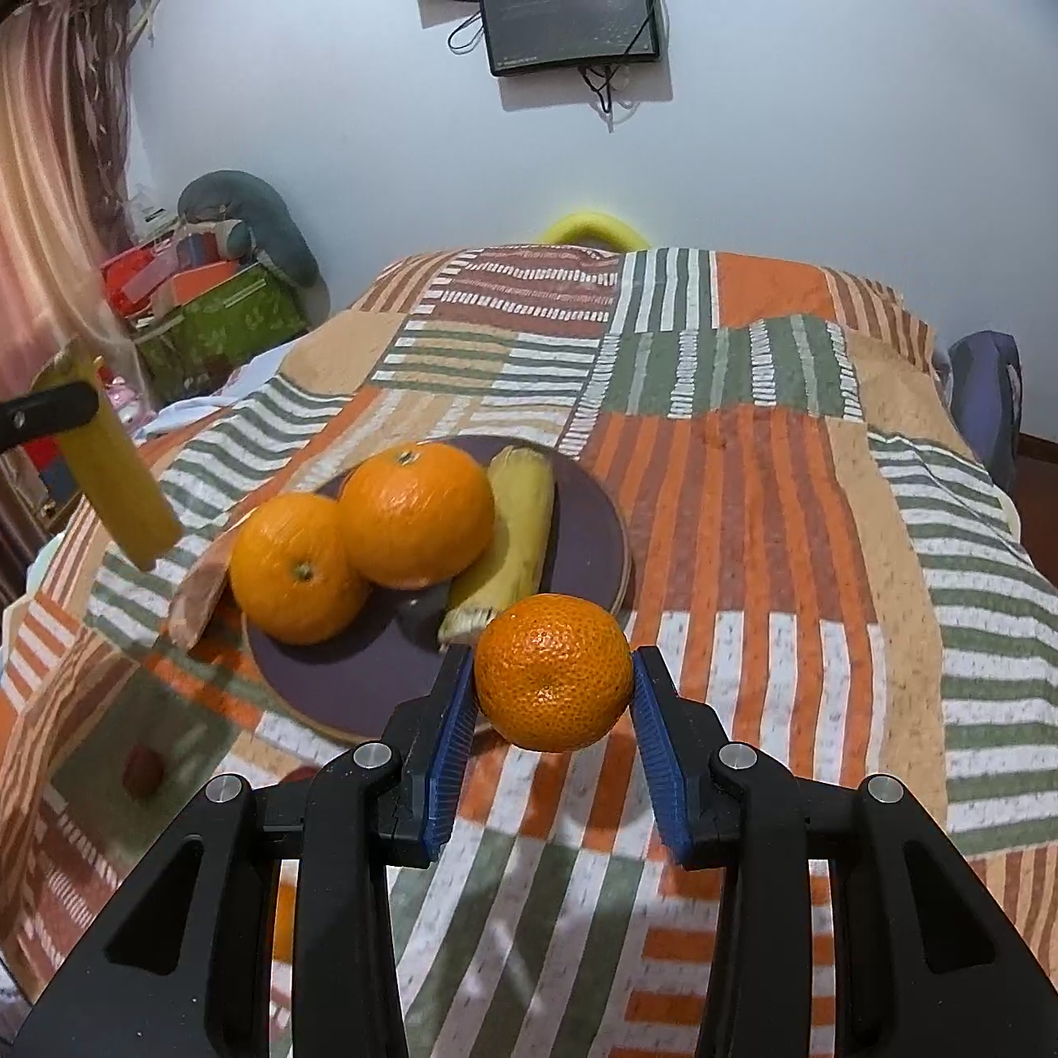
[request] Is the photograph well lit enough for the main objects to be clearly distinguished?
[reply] Yes, it is adequately lit.
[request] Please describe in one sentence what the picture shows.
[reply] A black gripper with blue pads holds an orange citrus fruit above a bed with a striped patchwork cover, on which a dark plate holds more fruit.
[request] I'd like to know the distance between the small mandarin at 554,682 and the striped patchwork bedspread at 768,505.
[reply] 20.1 cm.
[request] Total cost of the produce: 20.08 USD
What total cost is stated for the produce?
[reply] 20.08 USD
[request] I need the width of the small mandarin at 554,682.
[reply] 3.4 cm.
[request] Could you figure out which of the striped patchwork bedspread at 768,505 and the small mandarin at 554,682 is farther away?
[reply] The striped patchwork bedspread.
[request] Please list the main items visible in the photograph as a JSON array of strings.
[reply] ["gripper", "orange fruits", "plate", "patchwork bedspread", "wall-mounted screen", "curtain"]
